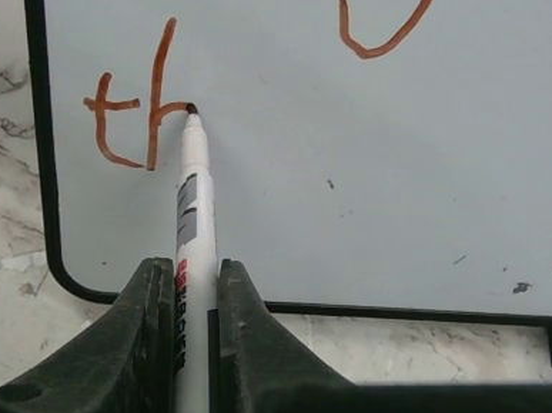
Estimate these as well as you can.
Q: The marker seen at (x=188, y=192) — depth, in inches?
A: 6.4 in.
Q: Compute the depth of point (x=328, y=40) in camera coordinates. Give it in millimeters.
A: 186 mm.
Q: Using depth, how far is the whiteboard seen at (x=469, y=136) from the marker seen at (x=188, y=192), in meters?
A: 0.099 m.
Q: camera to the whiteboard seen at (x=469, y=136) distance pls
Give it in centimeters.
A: 20.9 cm.
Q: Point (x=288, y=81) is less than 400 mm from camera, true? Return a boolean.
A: True
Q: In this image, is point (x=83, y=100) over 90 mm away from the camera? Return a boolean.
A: True
